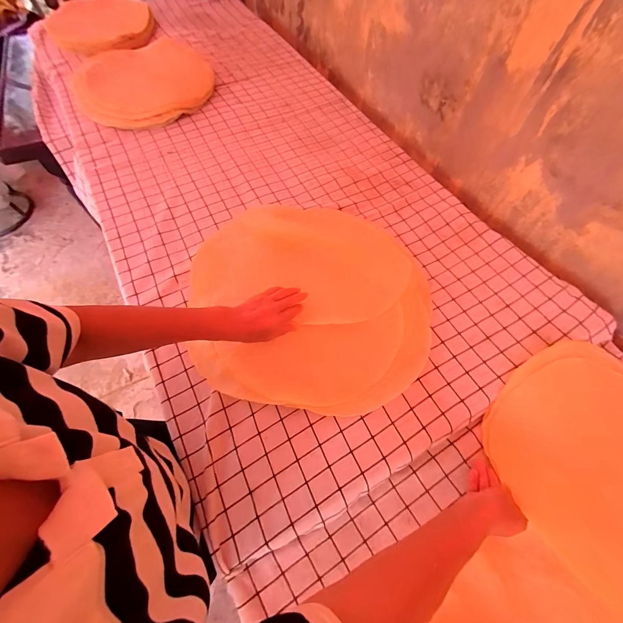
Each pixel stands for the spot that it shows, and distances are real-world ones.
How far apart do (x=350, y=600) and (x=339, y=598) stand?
10 millimetres

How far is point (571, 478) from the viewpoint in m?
0.484

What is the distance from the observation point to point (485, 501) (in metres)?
0.397

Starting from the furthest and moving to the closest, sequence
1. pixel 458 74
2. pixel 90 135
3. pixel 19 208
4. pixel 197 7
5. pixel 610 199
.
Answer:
pixel 19 208
pixel 197 7
pixel 90 135
pixel 458 74
pixel 610 199

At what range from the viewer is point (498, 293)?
0.616 meters

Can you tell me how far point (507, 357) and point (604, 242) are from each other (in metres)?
0.317

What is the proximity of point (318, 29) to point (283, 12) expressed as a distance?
29.3 cm

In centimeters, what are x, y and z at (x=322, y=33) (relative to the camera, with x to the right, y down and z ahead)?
(4.0, -101.1, 108.1)

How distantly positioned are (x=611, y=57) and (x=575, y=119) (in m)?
0.089

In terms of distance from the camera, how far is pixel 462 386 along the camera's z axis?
0.522 metres

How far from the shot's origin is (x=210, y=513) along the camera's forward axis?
0.437 meters

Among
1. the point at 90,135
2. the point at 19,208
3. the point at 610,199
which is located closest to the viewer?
the point at 610,199

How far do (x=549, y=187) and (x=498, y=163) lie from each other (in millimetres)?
134

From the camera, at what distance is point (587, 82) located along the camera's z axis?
20.27 inches

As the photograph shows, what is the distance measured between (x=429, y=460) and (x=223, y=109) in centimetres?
106.6

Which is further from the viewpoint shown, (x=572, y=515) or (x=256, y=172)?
(x=256, y=172)

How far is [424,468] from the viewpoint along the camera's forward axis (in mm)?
495

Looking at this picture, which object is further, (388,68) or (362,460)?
(388,68)

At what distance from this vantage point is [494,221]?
2.579ft

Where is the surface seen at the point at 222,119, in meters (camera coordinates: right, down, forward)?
(-0.265, -0.572, 0.885)

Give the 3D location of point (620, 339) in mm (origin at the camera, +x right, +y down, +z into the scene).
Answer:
(652, 58, 627)

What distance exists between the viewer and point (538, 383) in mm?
525

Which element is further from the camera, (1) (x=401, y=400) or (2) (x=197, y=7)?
(2) (x=197, y=7)
